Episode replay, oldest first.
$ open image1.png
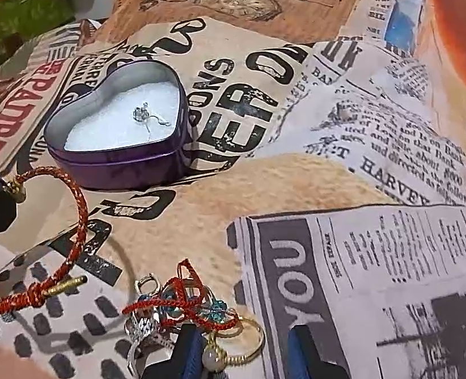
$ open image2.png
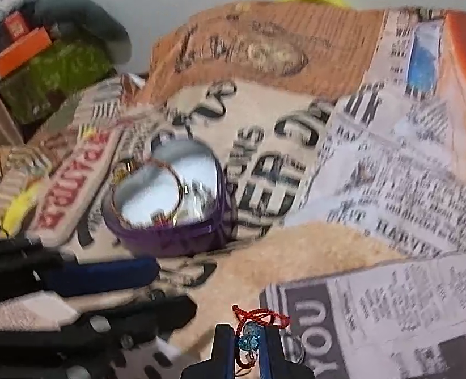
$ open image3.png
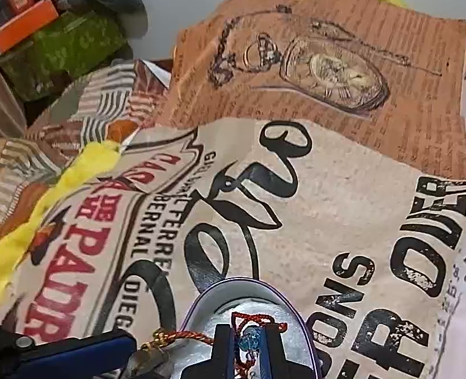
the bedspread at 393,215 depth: 21.4 centimeters
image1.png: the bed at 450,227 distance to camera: 17.7 centimeters
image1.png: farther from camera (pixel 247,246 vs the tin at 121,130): The tin at 121,130
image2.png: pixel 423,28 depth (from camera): 52.7 centimeters
